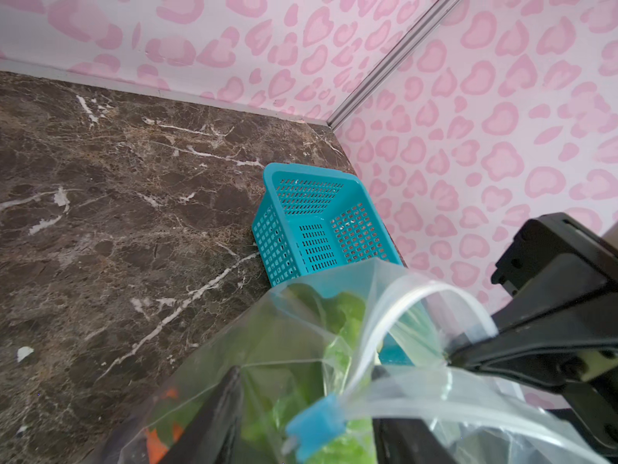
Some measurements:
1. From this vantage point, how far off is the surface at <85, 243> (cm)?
26.6cm
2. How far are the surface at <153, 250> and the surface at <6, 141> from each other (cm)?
16.9cm
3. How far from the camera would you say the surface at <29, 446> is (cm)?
19.0cm
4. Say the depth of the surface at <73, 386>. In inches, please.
8.6in
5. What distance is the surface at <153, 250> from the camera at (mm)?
308mm
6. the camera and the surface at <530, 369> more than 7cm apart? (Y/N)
Y
